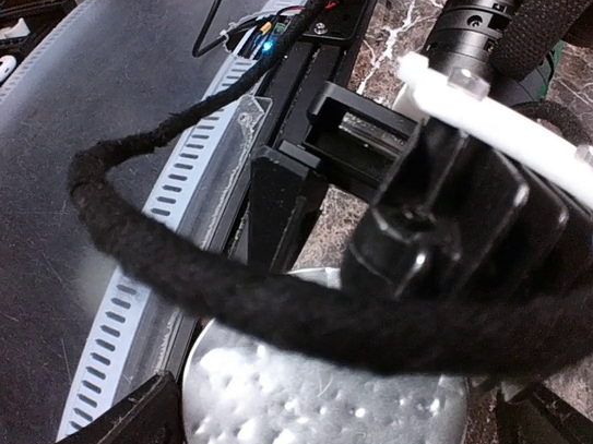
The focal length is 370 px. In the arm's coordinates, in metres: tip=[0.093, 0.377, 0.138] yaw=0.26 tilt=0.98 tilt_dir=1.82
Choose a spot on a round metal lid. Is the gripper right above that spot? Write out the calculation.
Round metal lid: at (265, 406)
Spot straight below the gripper: (340, 397)
Offset right in the image: about -0.020 m
Offset up in the image: about -0.003 m
Image right, in the arm's axes = (cos(yaw), sin(yaw)) = (cos(0.26), sin(0.26)) = (0.966, 0.257)
Image up, in the arm's axes = (-sin(yaw), cos(yaw)) = (-0.257, 0.966)
Move = offset right * image right + offset up * image up = -0.020 * (0.966, 0.257) + (-0.003) * (-0.257, 0.966) = (-0.019, -0.008) m
Goal = tip + move = (0.093, 0.377) + (-0.019, -0.008) = (0.074, 0.369) m
Distance to move = sqrt((-0.019)^2 + (-0.008)^2) = 0.021 m
Lined up (within 0.02 m)? 0.021 >= 0.02, so no
